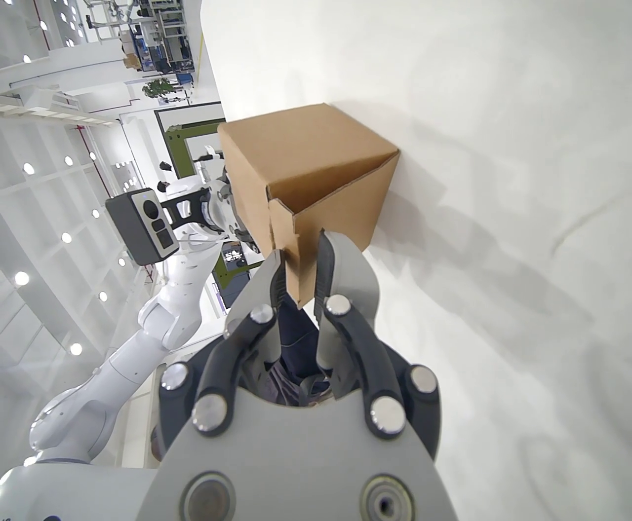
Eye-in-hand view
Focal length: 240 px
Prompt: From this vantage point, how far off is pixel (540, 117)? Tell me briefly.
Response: Seen from the camera, pixel (540, 117) lies at a depth of 2.6 inches.

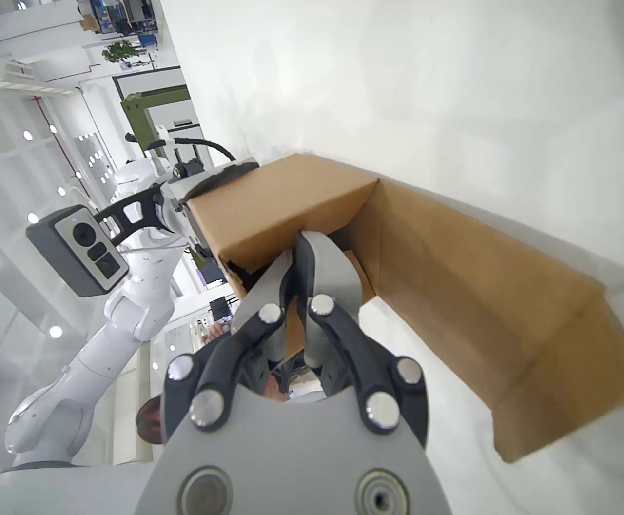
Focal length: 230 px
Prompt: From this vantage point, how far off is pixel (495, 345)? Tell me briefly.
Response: Seen from the camera, pixel (495, 345) lies at a depth of 3.1 inches.

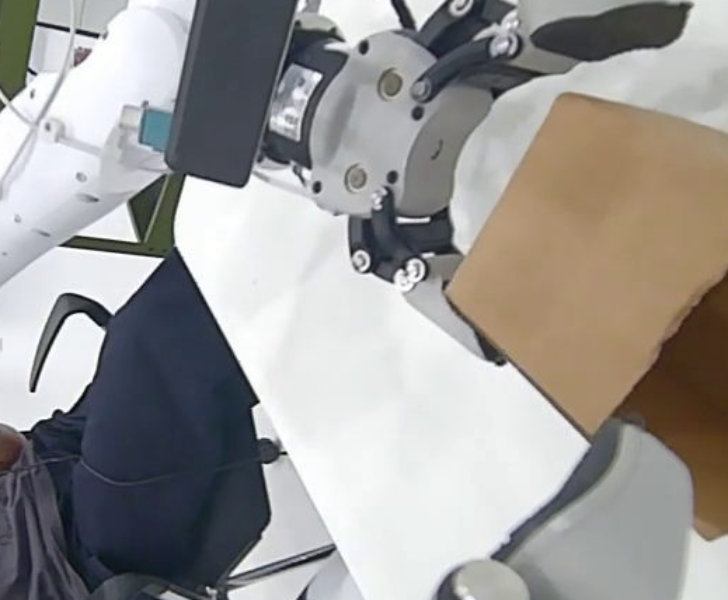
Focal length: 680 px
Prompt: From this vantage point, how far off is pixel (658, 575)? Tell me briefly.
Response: Seen from the camera, pixel (658, 575) lies at a depth of 3.5 inches.

